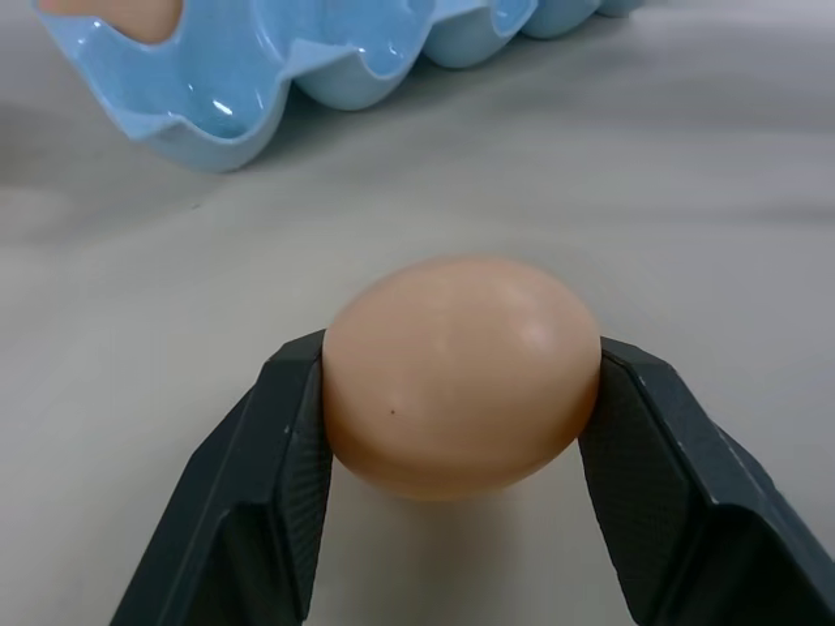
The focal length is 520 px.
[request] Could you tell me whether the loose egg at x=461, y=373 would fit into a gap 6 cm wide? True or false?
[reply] True
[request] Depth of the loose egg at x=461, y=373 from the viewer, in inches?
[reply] 2.9 in
